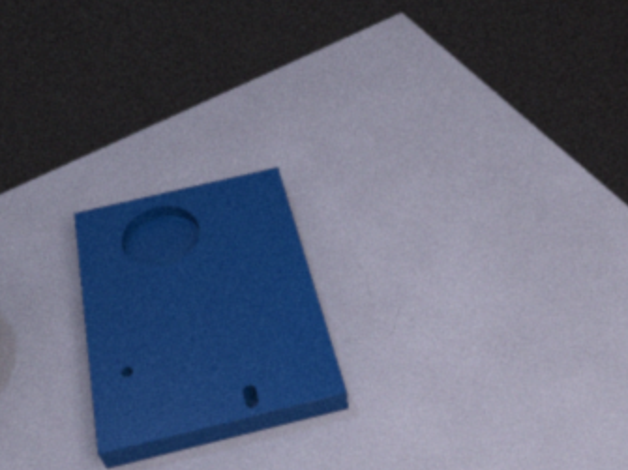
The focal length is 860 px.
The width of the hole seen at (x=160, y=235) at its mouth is 0.054m.
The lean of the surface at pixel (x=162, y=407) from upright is 90 degrees.
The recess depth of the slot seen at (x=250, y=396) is 0.014m.
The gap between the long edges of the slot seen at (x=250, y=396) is 0.008m.
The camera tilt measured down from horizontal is 50 degrees.
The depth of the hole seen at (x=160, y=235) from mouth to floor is 0.010m.
